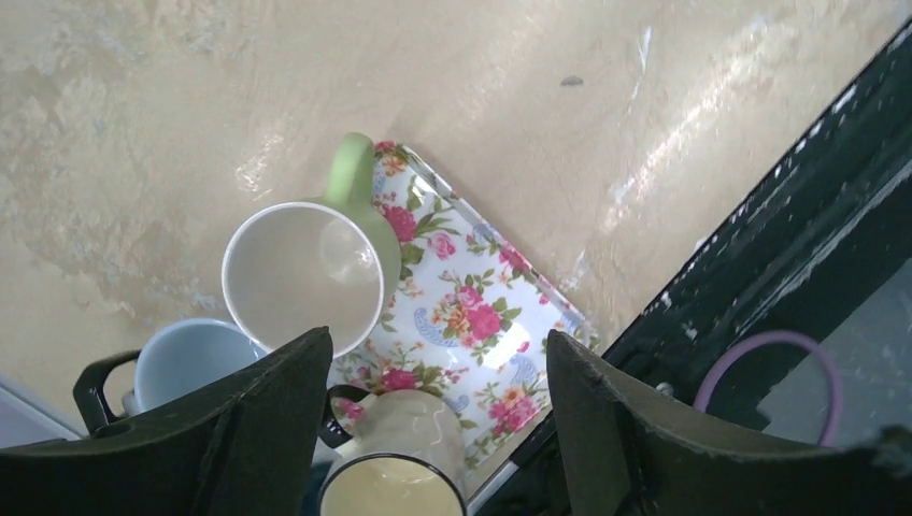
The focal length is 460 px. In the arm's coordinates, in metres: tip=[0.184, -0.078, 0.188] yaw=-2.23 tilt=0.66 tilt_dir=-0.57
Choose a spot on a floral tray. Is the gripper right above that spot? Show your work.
Floral tray: at (454, 346)
Going straight down, the gripper lands at: (465, 250)
Gap right in the image ~ -0.007 m
Gap up in the image ~ -0.071 m
Image right, in the arm's axes = (cos(yaw), sin(yaw)) = (cos(-2.23), sin(-2.23)) = (-0.612, -0.790)
Image up, in the arm's axes = (-sin(yaw), cos(yaw)) = (0.790, -0.612)
Move = gap right * image right + gap up * image up = -0.007 * (-0.612, -0.790) + (-0.071) * (0.790, -0.612) = (-0.052, 0.049) m
Target = tip + move = (0.184, -0.078) + (-0.052, 0.049) = (0.132, -0.029) m
Distance to move = sqrt((-0.052)**2 + 0.049**2) = 0.071 m
Lined up (within 0.02 m)? 0.071 >= 0.02, so no
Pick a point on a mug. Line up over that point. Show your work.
Mug: at (312, 263)
Going straight down, the gripper lands at: (465, 250)
Gap right in the image ~ -0.099 m
Gap up in the image ~ -0.007 m
Image right, in the arm's axes = (cos(yaw), sin(yaw)) = (cos(-2.23), sin(-2.23)) = (-0.612, -0.790)
Image up, in the arm's axes = (-sin(yaw), cos(yaw)) = (0.790, -0.612)
Move = gap right * image right + gap up * image up = -0.099 * (-0.612, -0.790) + (-0.007) * (0.790, -0.612) = (0.055, 0.082) m
Target = tip + move = (0.184, -0.078) + (0.055, 0.082) = (0.239, 0.004) m
Distance to move = sqrt(0.055**2 + 0.082**2) = 0.099 m
Already lined up (within 0.02 m)? 0.099 >= 0.02, so no
